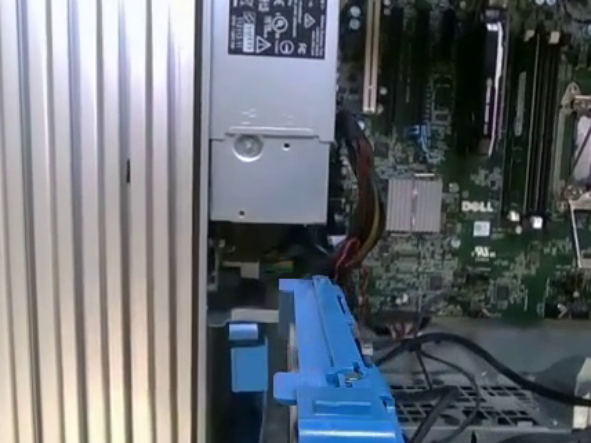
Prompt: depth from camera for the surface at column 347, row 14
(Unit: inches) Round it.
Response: about 17 in

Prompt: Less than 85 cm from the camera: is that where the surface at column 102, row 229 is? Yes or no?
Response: yes

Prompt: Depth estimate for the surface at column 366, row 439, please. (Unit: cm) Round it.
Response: about 10 cm

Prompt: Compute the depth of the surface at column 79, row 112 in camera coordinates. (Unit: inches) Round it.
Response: about 18 in

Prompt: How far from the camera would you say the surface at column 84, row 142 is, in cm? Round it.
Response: about 46 cm

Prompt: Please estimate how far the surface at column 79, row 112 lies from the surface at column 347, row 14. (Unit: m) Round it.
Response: about 0.23 m

